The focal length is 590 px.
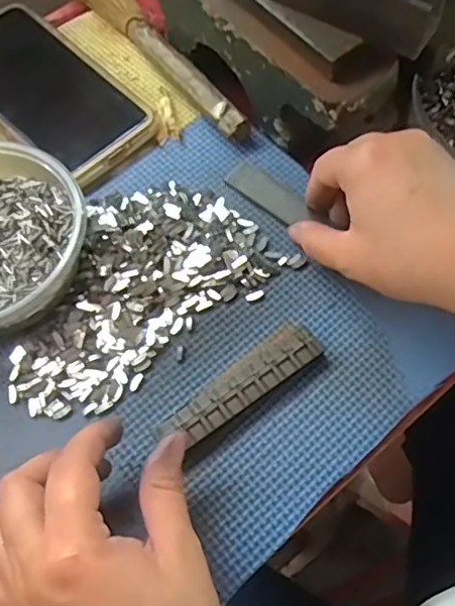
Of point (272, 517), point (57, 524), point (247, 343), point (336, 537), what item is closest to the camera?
point (57, 524)

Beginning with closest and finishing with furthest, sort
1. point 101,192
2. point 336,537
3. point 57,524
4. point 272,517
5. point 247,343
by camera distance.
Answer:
point 57,524, point 272,517, point 247,343, point 101,192, point 336,537

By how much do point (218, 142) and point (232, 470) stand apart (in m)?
0.21

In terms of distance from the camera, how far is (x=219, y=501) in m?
0.29

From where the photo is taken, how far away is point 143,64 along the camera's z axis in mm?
437

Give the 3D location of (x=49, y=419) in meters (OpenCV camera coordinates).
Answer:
(-0.093, 0.062, 0.317)

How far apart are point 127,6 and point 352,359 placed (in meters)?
0.31

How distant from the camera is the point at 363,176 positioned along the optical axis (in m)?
0.28

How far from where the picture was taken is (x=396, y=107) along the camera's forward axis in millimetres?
379

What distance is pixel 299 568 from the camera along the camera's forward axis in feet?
3.17

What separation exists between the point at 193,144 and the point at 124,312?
131 millimetres

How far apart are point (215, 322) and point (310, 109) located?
0.426 feet

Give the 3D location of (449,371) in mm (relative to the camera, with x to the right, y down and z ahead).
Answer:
(123, 38, 318)

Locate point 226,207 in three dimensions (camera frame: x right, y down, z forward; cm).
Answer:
(0.0, -5.8, 37.0)

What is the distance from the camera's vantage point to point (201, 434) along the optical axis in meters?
0.30

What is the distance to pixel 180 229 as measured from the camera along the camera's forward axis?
1.158 ft

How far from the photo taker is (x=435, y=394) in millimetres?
313

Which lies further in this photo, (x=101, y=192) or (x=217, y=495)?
(x=101, y=192)

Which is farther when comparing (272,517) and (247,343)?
(247,343)

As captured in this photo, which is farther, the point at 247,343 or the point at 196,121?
the point at 196,121

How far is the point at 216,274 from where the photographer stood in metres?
0.34

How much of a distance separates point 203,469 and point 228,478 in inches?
0.53

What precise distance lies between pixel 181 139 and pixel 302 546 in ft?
2.64
